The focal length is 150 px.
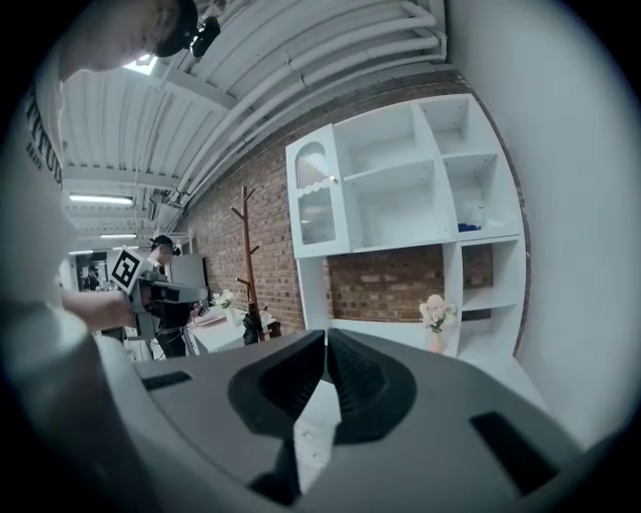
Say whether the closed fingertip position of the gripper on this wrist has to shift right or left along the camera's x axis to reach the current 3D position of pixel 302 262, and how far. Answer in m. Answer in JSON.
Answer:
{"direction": "left", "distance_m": 0.111}

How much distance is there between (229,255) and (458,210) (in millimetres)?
2084

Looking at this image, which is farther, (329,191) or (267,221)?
(267,221)

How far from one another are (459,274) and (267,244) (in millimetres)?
1325

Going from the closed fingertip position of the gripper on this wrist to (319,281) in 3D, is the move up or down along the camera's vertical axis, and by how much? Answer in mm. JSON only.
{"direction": "down", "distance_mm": 96}

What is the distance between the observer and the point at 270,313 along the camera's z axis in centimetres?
135.5

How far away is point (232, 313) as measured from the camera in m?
1.107

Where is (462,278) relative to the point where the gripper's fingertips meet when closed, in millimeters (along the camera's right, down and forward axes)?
(500, 25, 330)

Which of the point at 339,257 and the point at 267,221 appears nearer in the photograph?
the point at 339,257

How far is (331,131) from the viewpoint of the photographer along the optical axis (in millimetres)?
614

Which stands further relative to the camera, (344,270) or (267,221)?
(267,221)

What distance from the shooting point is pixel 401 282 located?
81.8 cm

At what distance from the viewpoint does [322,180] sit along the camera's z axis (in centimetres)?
65.6

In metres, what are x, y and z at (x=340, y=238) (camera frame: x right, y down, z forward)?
(0.061, -0.073, 0.630)

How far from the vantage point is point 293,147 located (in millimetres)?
724

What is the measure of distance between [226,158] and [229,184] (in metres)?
0.322

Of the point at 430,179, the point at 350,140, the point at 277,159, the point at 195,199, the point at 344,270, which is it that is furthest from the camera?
the point at 195,199

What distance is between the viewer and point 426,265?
0.749 meters

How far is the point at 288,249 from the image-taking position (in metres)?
1.189

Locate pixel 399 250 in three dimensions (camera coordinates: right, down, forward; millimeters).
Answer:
(418, -31, 814)

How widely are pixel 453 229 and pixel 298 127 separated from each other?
140.5 cm

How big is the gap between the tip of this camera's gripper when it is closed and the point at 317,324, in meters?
0.813

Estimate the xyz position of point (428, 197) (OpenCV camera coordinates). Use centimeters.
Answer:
(51.9, -29.7, 65.6)

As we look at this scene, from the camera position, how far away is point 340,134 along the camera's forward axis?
670mm

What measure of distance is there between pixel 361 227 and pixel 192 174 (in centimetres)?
242.6

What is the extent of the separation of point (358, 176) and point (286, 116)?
1.171m

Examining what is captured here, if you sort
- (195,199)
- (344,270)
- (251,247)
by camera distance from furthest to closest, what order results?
(195,199), (251,247), (344,270)
